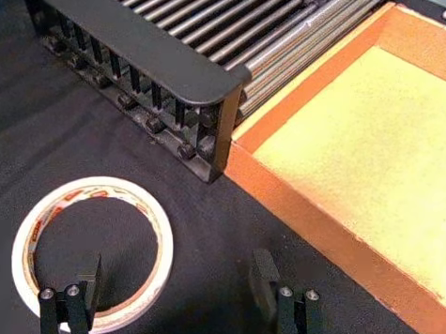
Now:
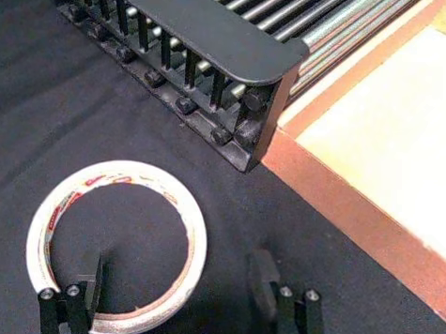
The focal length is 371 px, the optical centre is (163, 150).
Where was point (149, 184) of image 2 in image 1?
[123, 197]
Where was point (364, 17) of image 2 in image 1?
[305, 42]
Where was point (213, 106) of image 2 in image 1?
[178, 124]
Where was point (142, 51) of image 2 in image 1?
[115, 77]
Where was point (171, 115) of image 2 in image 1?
[143, 134]
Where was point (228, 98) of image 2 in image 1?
[192, 117]
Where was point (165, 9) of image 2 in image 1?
[125, 44]
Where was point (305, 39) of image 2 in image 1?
[248, 65]
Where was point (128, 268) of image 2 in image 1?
[104, 273]
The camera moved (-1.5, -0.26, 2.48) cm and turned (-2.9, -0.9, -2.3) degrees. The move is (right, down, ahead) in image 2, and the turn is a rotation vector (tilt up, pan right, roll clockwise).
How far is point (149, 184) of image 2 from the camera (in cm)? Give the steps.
Same point in image 1: (123, 197)
Lens distortion: small
Without the rotation = (123, 197) rotated by (2.9, 0.9, 2.3) degrees = (128, 176)
Disparity in x = 128 - 149 = -21 px
Pixels from centre = 128 - 163 = -35 px
Depth = (focal length · move right - pixels from centre · move ahead) / disparity = (371 · (-1.5) - (-35) · 2.48) / (-21) = (-556.5 - (-86.8)) / (-21) = -469.7 / (-21) = 22.4 cm
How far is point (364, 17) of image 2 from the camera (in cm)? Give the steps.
Same point in image 1: (305, 42)
Lens distortion: small
Without the rotation = (305, 42) rotated by (2.9, 0.9, 2.3) degrees = (319, 27)
Disparity in x = 319 - 364 = -45 px
Pixels from centre = 319 - 163 = 156 px
Depth = (focal length · move right - pixels from centre · move ahead) / disparity = (371 · (-1.5) - 156 · 2.48) / (-45) = (-556.5 - 386.88) / (-45) = -943.38 / (-45) = 21.0 cm
